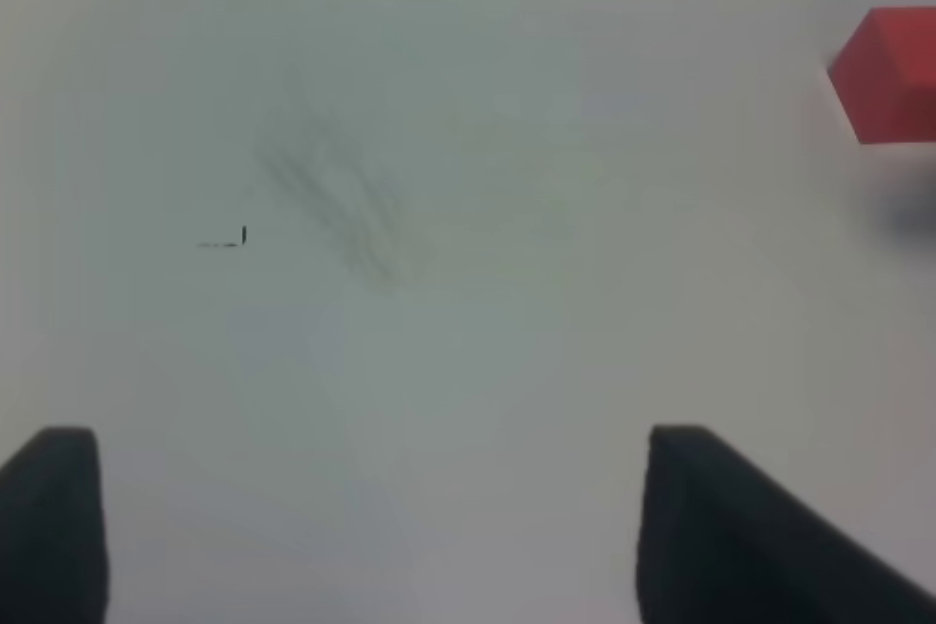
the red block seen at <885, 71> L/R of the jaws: right
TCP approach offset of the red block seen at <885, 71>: 341 millimetres
